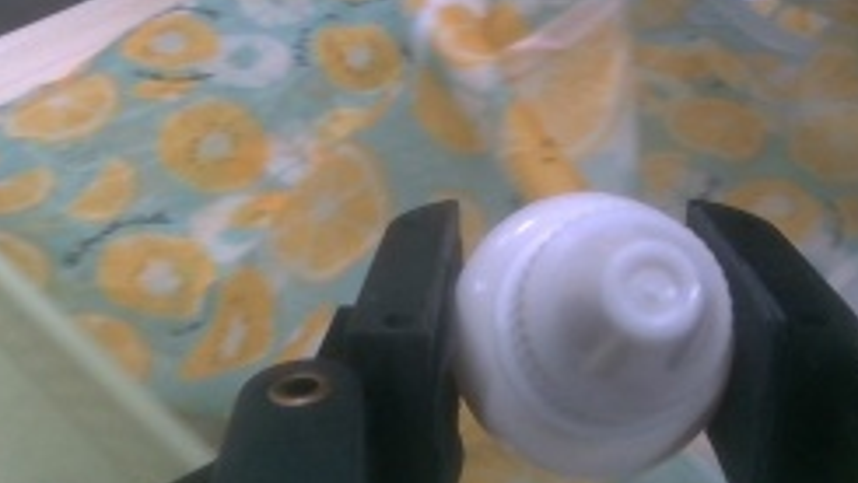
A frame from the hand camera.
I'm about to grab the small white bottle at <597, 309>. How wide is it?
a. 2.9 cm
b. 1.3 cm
a.

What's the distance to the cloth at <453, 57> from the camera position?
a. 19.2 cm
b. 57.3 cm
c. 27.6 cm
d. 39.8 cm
a.

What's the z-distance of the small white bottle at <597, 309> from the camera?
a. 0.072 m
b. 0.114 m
a.

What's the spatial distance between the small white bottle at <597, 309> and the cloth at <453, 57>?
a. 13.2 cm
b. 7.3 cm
a.

